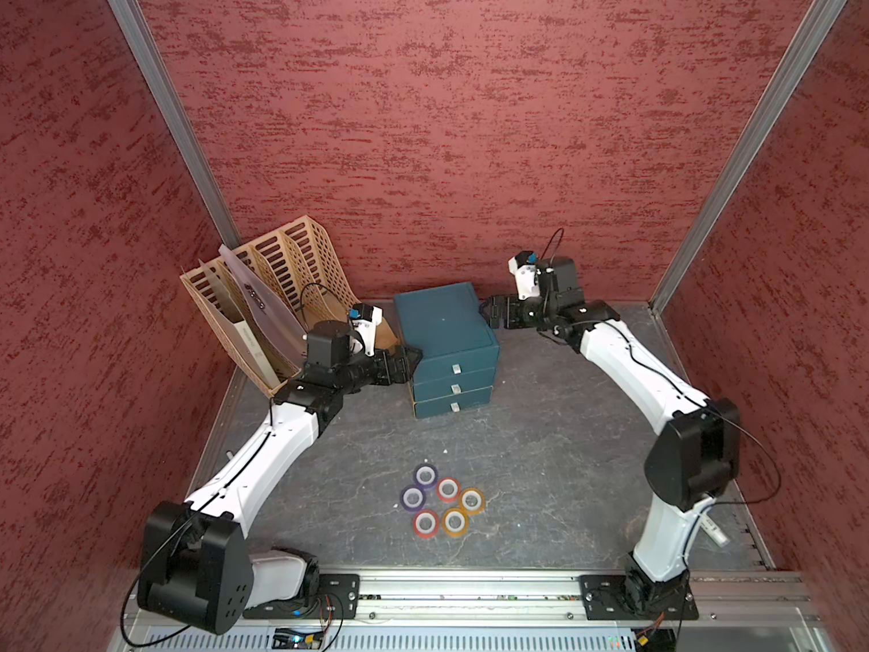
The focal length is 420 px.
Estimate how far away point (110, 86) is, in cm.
70.2
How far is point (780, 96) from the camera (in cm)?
81.3
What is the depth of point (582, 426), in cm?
98.3
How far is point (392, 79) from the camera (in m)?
0.804
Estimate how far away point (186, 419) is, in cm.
92.3
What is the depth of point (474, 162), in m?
0.934
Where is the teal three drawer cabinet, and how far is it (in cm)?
(454, 371), 85.0 cm
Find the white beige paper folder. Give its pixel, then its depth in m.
(235, 316), 0.786 m
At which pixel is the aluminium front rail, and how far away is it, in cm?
(439, 600), 76.8 cm
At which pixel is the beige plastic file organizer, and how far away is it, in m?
(263, 303), 1.071 m
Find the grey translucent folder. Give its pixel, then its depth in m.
(287, 334), 1.148 m
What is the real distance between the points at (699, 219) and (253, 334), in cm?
106.9
